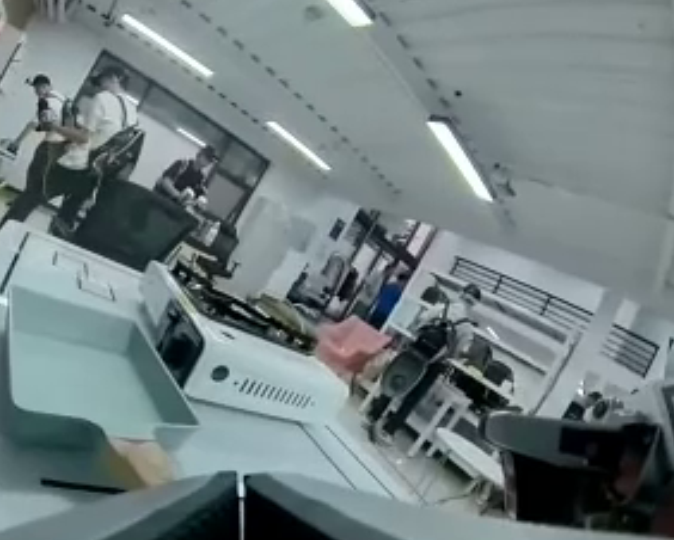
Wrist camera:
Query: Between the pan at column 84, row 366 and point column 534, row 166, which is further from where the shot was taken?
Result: Point column 534, row 166
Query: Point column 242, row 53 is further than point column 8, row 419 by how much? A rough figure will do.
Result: Around 3.6 m
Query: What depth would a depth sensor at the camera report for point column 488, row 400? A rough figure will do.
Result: Around 3.9 m
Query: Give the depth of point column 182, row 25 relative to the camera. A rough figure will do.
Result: Around 3.3 m
